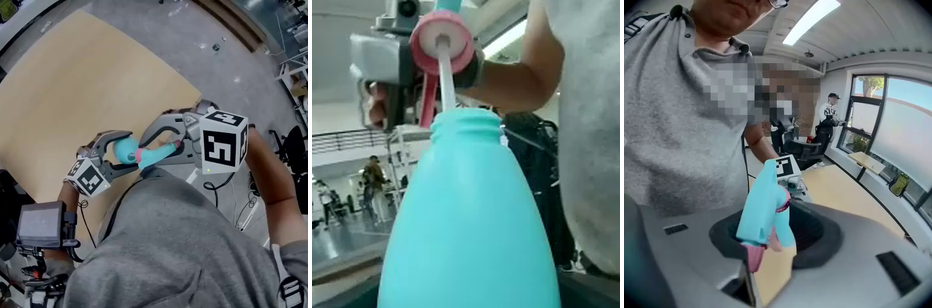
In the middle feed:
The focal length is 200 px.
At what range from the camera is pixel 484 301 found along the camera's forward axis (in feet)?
0.242

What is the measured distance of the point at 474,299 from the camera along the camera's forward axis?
74mm

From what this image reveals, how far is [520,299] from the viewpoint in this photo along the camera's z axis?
0.245ft

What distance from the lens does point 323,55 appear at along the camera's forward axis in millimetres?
2119

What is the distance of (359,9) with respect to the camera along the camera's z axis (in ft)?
5.543

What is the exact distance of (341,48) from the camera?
214.7 cm

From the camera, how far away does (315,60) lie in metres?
2.139
